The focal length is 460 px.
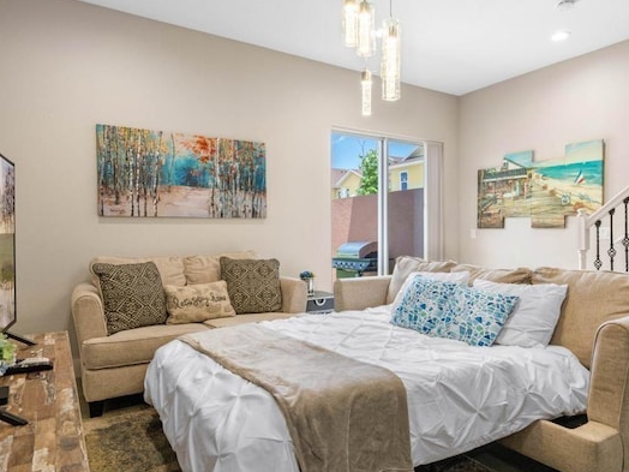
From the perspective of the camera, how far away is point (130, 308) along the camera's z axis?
10.6ft

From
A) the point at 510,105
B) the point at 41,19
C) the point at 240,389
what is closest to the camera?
the point at 240,389

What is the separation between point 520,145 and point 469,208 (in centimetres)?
101

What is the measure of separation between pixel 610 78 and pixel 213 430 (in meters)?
4.77

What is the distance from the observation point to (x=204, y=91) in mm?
4169

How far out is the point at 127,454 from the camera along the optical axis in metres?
2.44

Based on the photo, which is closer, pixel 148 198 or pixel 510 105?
pixel 148 198

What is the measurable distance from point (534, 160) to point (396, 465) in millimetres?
4291

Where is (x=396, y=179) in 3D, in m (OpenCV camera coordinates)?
(1.03, -0.71, 5.72)

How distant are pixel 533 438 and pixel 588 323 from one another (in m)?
0.67

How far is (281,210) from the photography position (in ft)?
15.0

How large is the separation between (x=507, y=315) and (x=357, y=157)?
3.32 m

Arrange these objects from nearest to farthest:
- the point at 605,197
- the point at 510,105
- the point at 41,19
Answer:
the point at 41,19, the point at 605,197, the point at 510,105

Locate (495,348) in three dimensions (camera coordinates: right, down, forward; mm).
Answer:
(897, 560, 2260)

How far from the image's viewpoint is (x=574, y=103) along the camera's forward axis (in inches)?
183

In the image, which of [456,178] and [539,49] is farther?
[456,178]

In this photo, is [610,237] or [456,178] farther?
[456,178]

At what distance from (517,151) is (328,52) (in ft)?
8.06

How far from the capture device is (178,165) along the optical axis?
401 centimetres

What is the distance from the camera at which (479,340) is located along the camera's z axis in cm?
234

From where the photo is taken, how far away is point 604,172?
173 inches

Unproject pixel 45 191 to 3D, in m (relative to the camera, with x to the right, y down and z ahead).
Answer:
(-2.01, -0.33, 3.52)

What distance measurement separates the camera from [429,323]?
8.60 feet
